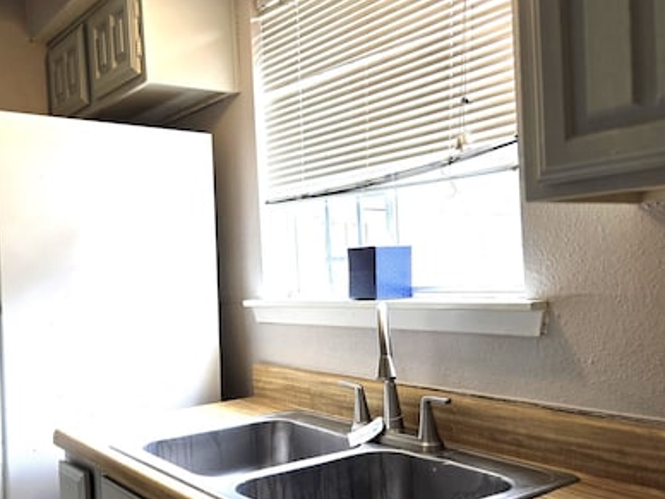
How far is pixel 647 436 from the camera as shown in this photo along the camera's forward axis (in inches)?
48.2

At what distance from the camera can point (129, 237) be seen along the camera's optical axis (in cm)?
198

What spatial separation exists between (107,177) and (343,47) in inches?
28.3

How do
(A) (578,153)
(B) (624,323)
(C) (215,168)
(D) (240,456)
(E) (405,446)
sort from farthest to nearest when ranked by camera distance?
(C) (215,168) > (D) (240,456) > (E) (405,446) > (B) (624,323) > (A) (578,153)

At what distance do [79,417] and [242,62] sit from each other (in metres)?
1.16

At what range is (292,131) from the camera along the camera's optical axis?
2.08m

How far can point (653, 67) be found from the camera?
89 cm

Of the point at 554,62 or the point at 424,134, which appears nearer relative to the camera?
the point at 554,62

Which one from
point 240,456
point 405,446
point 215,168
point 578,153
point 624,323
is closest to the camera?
point 578,153

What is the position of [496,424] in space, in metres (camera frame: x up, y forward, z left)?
(-0.35, 1.45, -0.32)

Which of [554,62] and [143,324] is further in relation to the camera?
[143,324]

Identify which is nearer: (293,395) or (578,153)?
(578,153)

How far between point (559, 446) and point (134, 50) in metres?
1.56

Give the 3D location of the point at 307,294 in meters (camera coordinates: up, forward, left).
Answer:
(-0.13, 2.10, 0.07)

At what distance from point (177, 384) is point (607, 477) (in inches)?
47.3

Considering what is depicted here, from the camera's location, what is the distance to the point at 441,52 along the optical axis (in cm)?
163

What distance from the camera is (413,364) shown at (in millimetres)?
1659

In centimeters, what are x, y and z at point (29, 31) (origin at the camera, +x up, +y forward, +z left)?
(81, 267, 113)

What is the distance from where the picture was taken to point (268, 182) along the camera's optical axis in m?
2.17

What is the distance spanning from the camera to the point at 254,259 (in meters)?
2.19

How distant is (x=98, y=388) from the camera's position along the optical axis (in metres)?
1.87

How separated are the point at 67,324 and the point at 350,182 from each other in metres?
0.83

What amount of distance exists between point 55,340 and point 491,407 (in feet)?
3.59
